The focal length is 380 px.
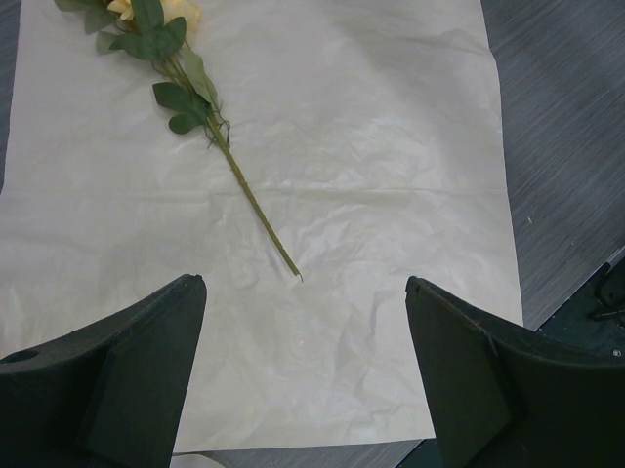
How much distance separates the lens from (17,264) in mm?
375

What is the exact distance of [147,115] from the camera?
1.381ft

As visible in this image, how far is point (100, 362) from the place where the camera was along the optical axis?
0.074m

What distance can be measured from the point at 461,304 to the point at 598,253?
0.458 m

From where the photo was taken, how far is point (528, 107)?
47.7 centimetres

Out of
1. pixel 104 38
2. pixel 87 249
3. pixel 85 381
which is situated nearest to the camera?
pixel 85 381

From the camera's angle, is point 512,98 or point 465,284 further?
point 512,98

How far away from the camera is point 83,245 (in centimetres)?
38.8

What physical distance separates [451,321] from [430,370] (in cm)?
2.7

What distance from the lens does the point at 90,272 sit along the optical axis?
383mm

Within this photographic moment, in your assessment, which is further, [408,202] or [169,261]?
[408,202]

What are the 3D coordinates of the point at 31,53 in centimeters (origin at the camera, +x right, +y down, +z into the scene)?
(-31.1, -20.2, 41.9)

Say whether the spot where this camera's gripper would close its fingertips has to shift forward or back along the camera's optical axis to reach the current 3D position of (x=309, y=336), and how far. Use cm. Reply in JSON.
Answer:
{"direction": "forward", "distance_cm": 24.9}

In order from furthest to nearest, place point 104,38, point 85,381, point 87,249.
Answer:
point 104,38, point 87,249, point 85,381

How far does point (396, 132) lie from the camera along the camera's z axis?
1.468 feet

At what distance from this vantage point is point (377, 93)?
453 millimetres

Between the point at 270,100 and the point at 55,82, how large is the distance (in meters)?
0.236

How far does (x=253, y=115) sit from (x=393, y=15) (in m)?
0.223

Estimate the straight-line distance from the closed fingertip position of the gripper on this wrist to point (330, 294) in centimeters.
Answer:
26.3

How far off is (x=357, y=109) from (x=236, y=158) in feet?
0.498

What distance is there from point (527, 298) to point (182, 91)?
0.446 metres

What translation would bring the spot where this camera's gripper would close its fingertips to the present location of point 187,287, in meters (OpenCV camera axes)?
(-0.039, -0.001, -0.022)

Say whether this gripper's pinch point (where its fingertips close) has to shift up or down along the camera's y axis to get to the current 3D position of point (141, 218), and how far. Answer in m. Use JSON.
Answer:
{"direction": "up", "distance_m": 0.036}

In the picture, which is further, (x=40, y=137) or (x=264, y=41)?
(x=264, y=41)

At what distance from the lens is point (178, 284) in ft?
0.428

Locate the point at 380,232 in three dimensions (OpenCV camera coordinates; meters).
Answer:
(0.074, -0.004, 0.425)

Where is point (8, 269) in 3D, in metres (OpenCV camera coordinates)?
(-0.300, 0.033, 0.373)
